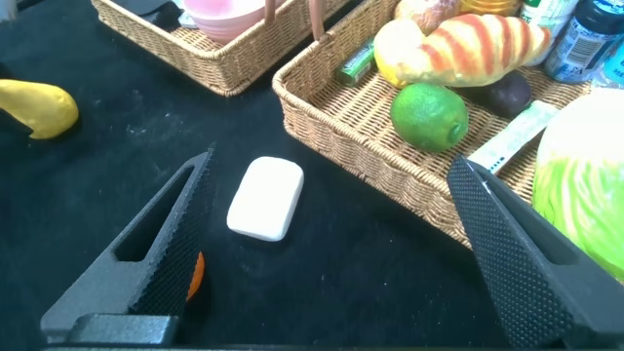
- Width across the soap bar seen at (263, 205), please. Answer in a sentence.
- The width of the soap bar seen at (263, 205) is 6.1 centimeters.
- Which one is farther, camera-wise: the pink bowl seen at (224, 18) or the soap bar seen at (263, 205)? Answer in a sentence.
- Of the pink bowl seen at (224, 18) and the soap bar seen at (263, 205), the more distant from the viewpoint is the pink bowl.
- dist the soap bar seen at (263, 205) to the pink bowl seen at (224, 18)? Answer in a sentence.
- Measured in 3D, the distance from the soap bar seen at (263, 205) to the pink bowl seen at (224, 18) is 26.2 centimeters.
